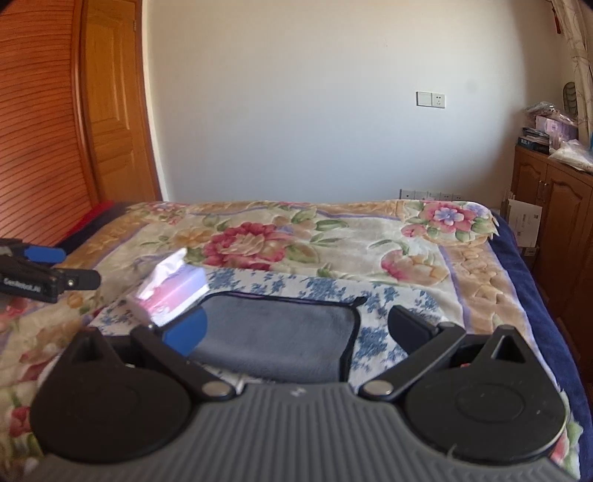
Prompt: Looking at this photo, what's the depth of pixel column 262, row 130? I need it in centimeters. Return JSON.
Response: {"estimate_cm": 160}

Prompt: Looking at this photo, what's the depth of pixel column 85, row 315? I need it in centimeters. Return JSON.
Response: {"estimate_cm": 50}

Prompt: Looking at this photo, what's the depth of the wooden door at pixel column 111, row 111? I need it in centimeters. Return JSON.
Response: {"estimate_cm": 134}

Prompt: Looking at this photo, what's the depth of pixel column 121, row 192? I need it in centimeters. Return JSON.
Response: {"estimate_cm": 155}

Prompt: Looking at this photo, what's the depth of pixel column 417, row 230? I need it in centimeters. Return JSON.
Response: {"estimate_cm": 76}

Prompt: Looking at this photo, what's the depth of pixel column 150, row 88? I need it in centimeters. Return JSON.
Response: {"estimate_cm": 161}

